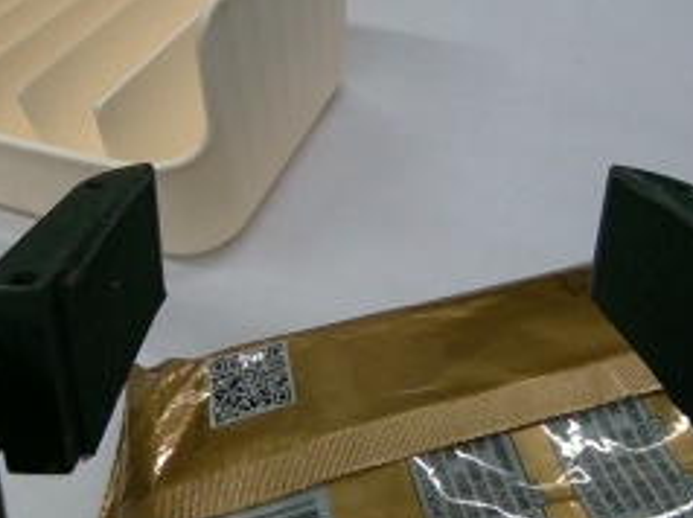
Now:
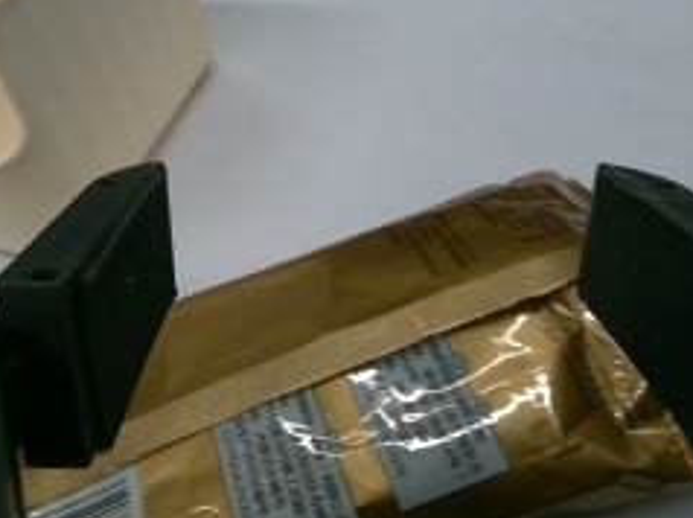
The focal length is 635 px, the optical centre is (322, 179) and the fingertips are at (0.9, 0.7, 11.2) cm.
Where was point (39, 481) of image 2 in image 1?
[223, 490]
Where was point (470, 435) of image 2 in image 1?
[685, 513]
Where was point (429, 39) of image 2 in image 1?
[562, 89]
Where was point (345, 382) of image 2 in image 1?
[541, 432]
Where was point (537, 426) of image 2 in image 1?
out of view
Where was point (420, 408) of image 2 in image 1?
[622, 468]
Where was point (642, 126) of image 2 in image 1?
out of view
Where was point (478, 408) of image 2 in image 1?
[683, 476]
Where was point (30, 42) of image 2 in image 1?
[228, 48]
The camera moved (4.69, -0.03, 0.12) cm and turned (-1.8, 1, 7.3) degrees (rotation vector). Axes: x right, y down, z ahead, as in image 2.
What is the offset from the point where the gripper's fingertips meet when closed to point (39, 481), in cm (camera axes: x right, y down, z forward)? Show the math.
Match in image 1: (223, 490)
Lens distortion: small
Without the rotation = (223, 490) rotated by (1.8, -1, -7.3) degrees = (252, 477)
Disparity in x = 252 - 39 = 213 px
Pixels from centre = 252 - 322 = -70 px
Depth = (focal length * move right - pixels from centre * move ahead) / disparity = (635 * 4.69 - (-70) * 0.12) / 213 = (2978.15 - (-8.4)) / 213 = 2986.55 / 213 = 14.0 cm
Right of the camera = (x - centre x) * depth / focal length = (39 - 322) * 14.0 / 635 = -6.2 cm
Down from the camera = (y - centre y) * depth / focal length = (481 - 179) * 14.0 / 635 = 6.7 cm
Offset = (right, down, depth) - fingertips = (-6.2, 6.7, 14.0) - (0.9, 0.7, 11.2) = (-7.1, 6.0, 2.8) cm
Between the fingers? no
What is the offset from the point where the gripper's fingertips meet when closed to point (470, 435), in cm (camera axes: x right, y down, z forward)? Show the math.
Match in image 1: (685, 513)
Lens distortion: small
Without the rotation = (685, 513) rotated by (1.8, -1, -7.3) degrees = (702, 438)
Disparity in x = 702 - 470 = 232 px
Pixels from centre = 702 - 322 = 380 px
Depth = (focal length * move right - pixels from centre * move ahead) / disparity = (635 * 4.69 - 380 * 0.12) / 232 = (2978.15 - 45.6) / 232 = 2932.55 / 232 = 12.6 cm
Right of the camera = (x - centre x) * depth / focal length = (470 - 322) * 12.6 / 635 = 2.9 cm
Down from the camera = (y - centre y) * depth / focal length = (435 - 179) * 12.6 / 635 = 5.1 cm
Offset = (right, down, depth) - fingertips = (2.9, 5.1, 12.6) - (0.9, 0.7, 11.2) = (2.0, 4.4, 1.4) cm
Between the fingers? no
